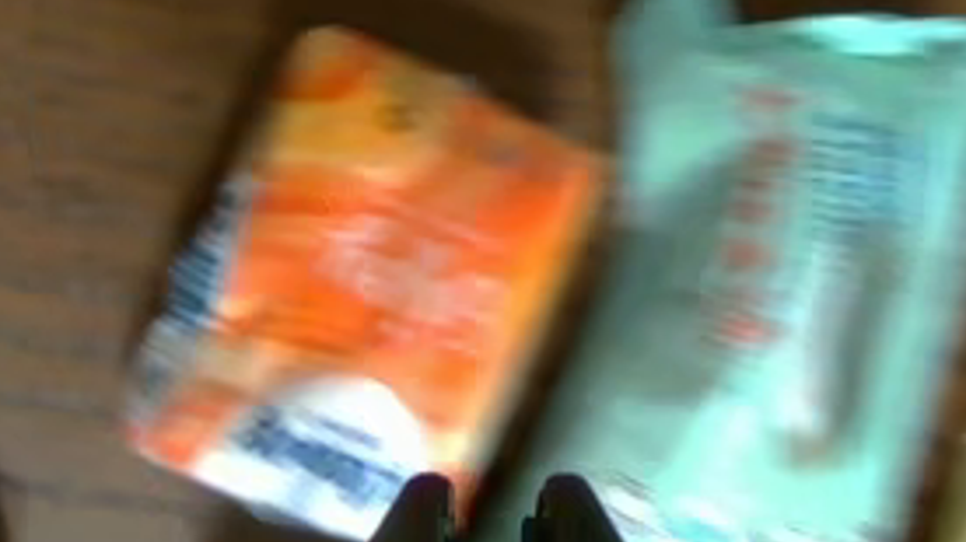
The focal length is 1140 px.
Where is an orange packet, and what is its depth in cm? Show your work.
Location: (341, 344)
Edges: (262, 507), (460, 82)
Size in pixels = sqrt((460 - 262)^2 + (507 - 82)^2) = 469 px
Physical size: about 7.2 cm
Distance = focal length * physical size / size in pixels = 1140 * 7.2 / 469 = 17.5 cm
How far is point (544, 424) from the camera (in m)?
0.204
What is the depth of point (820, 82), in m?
0.188
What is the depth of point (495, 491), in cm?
20.8
